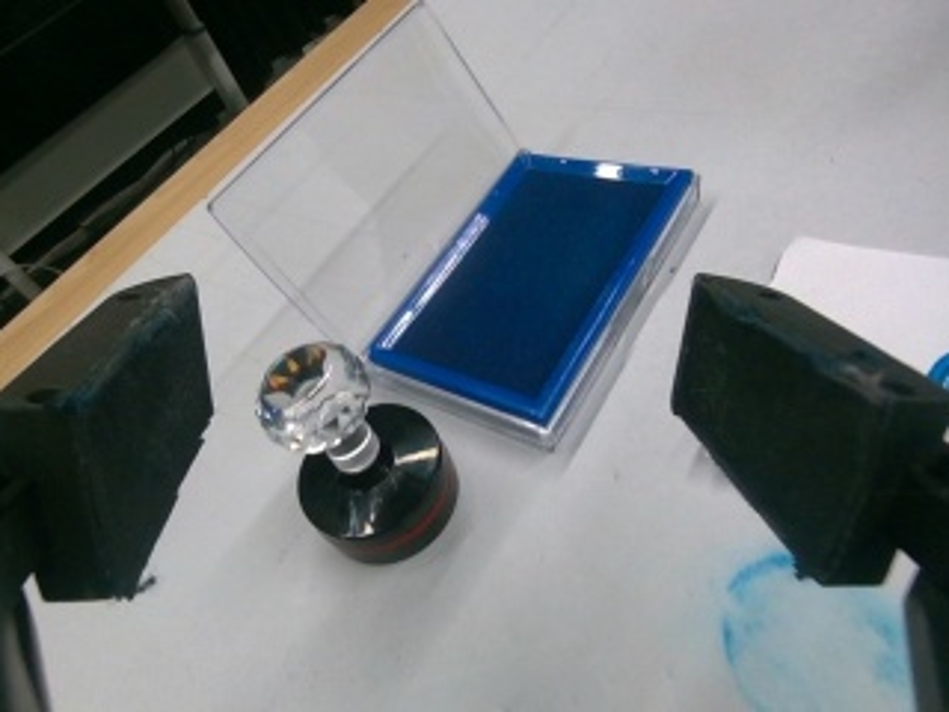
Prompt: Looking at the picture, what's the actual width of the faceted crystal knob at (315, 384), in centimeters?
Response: 3.0

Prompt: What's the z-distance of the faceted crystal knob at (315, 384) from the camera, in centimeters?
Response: 18.0

